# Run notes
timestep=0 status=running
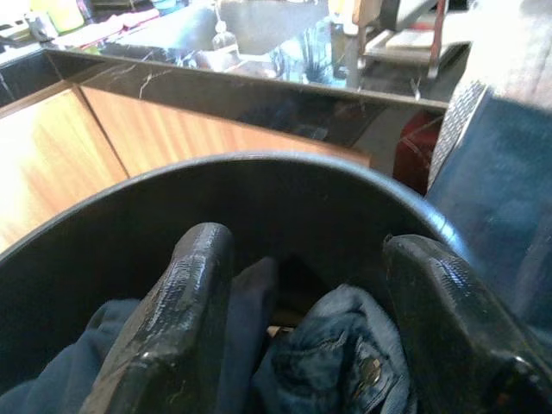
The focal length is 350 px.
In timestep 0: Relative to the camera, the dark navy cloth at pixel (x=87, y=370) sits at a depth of 6.8 in.
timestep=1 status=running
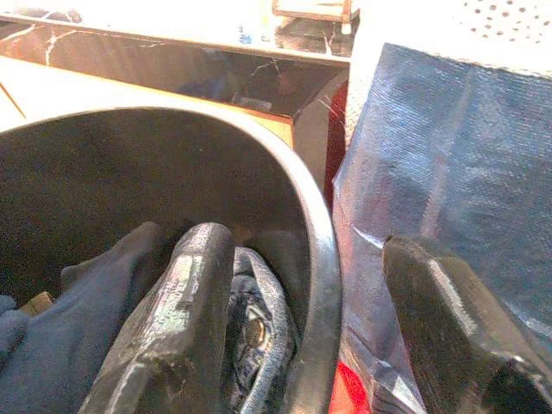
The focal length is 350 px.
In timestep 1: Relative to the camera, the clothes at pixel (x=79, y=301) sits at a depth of 8.0 in.
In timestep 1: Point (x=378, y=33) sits 11.0 in from the camera.
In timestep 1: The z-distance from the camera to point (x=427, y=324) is 3.0 in.
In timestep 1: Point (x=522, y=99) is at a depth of 9.0 in.
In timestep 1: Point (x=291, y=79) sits 18.1 in from the camera.
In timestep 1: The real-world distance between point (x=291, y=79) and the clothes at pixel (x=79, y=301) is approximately 14.4 in.
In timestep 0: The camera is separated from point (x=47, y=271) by 9.9 in.
